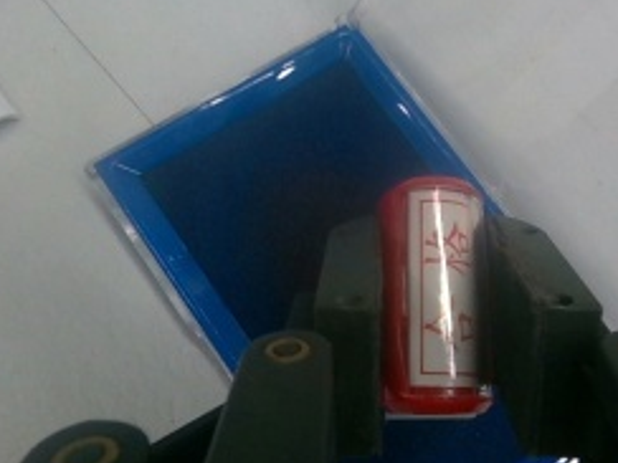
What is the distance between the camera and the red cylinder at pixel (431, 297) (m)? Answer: 0.094 m
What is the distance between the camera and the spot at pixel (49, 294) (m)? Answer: 0.156 m
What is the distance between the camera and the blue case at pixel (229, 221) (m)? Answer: 0.146 m
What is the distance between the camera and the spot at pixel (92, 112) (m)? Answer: 0.170 m
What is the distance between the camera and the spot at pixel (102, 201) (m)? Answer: 0.163 m
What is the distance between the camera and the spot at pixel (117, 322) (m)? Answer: 0.154 m
